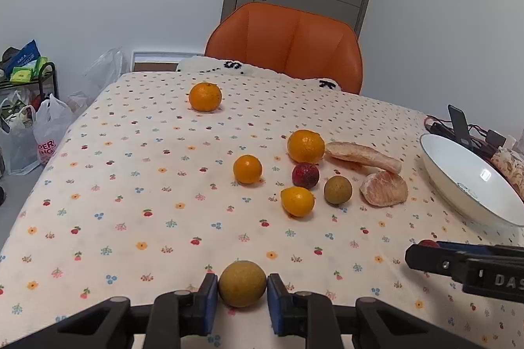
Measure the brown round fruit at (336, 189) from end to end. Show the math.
True size ≈ 2.5 cm
Endpoints: (332, 177), (342, 203)
Size in pixels = sqrt((342 - 332)^2 + (203 - 177)^2) = 28 px
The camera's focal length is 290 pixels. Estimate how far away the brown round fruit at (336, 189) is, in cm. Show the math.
Depth = focal length * true size / size in pixels = 290 * 2.5 / 28 = 25.9 cm
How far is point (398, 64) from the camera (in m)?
1.25
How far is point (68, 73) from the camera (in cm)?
140.1
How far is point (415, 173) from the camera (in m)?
0.34
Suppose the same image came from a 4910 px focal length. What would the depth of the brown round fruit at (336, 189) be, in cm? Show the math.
Depth = focal length * true size / size in pixels = 4910 * 2.5 / 28 = 438.4 cm
